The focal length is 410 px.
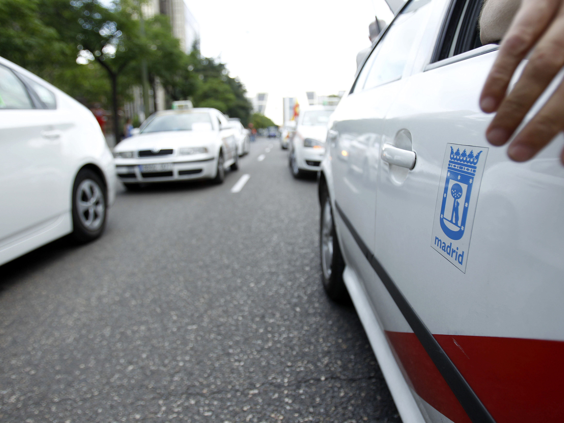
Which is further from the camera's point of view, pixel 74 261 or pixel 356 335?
pixel 74 261

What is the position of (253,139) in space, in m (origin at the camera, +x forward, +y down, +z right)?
(41.97, -7.41, -2.95)

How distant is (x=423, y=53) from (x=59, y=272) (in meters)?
3.11

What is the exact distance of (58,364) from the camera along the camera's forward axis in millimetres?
2056

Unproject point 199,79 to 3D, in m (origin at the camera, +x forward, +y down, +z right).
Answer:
(38.40, -12.42, -7.74)

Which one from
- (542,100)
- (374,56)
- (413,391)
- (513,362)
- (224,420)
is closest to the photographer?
(542,100)

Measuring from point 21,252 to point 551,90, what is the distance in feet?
10.8

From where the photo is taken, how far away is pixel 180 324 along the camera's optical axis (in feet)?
7.95

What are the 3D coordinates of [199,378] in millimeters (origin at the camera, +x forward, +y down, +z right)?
(1914, 779, -384)

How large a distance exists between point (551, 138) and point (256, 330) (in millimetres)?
2082

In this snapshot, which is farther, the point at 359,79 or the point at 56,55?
the point at 56,55

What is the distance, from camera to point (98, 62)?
60.2 ft

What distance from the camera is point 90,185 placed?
3.93 meters

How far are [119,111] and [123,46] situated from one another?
18226mm

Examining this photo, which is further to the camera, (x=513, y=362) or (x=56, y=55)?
(x=56, y=55)

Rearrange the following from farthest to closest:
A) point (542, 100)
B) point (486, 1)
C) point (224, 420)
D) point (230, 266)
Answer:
1. point (230, 266)
2. point (224, 420)
3. point (486, 1)
4. point (542, 100)

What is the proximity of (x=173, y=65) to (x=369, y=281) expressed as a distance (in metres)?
24.9

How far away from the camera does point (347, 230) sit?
2.01 m

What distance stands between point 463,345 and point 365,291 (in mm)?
896

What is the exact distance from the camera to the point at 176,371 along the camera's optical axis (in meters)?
1.97

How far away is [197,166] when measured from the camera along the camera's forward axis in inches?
270

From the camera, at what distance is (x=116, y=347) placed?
86.4 inches

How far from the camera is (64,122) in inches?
140
